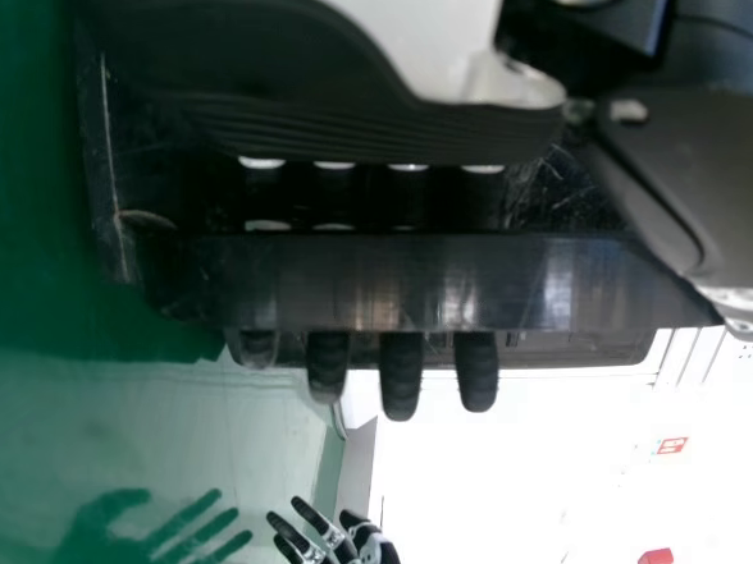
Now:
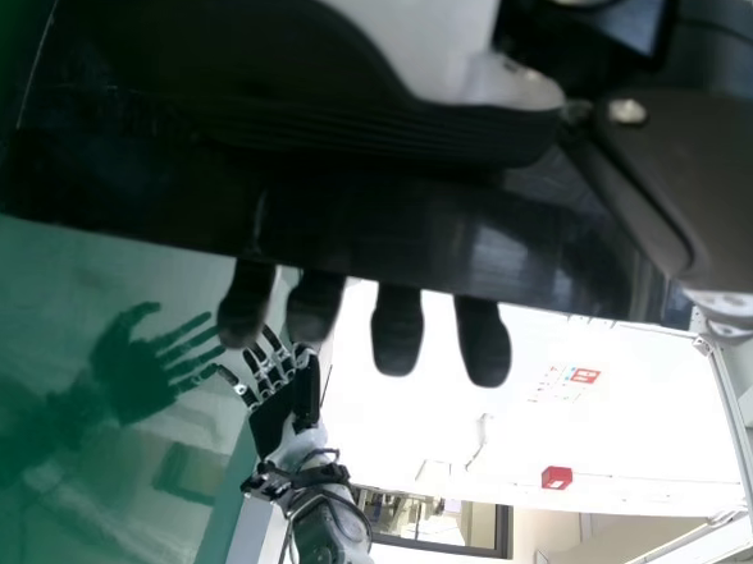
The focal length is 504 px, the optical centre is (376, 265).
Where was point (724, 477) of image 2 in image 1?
out of view
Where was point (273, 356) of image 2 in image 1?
[320, 542]
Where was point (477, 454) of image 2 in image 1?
[563, 559]
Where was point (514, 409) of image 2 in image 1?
[597, 502]
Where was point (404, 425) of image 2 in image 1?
[474, 546]
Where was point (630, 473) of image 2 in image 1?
[732, 534]
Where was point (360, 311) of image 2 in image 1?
[405, 432]
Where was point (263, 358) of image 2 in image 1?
[305, 548]
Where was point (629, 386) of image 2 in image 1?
[721, 443]
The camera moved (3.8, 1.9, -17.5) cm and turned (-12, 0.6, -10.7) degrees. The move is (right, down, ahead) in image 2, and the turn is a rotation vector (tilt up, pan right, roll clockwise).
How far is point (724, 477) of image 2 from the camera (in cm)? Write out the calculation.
Match in image 1: out of view, so can't triangulate
Estimated depth ≈ 143.3 cm
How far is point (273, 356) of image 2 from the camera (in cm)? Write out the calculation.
Match in image 1: (320, 542)
Lens distortion: too large to triangulate
Estimated depth ≈ 51.7 cm
